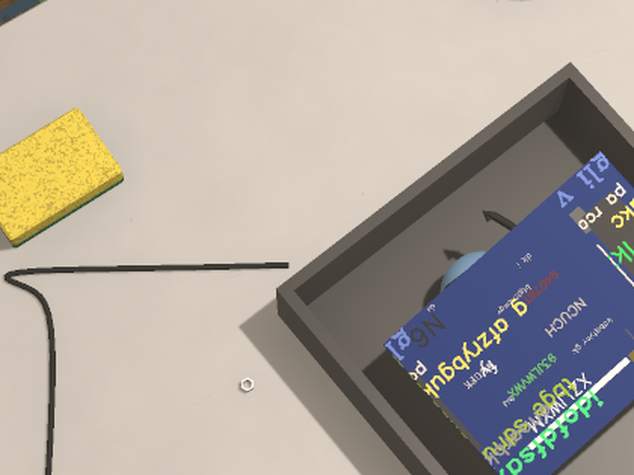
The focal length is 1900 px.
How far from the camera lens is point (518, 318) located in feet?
4.548

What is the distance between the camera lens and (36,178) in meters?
1.530

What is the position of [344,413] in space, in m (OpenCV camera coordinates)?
(0.022, 0.139, 1.496)

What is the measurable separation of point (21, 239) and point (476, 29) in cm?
41.4

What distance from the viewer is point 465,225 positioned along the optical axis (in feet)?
5.054

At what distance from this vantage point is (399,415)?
58.78 inches

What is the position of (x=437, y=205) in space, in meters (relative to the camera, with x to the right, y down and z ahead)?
(0.098, -0.026, 1.546)

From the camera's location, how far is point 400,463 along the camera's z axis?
1484mm

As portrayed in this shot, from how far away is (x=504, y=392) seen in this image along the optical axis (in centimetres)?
138.2

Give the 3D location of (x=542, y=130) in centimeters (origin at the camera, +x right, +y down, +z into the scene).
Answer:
(18.7, -8.9, 156.6)

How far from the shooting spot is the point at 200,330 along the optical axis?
1.517m

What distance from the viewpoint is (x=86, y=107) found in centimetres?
157.5

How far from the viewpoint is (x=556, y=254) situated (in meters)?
1.388
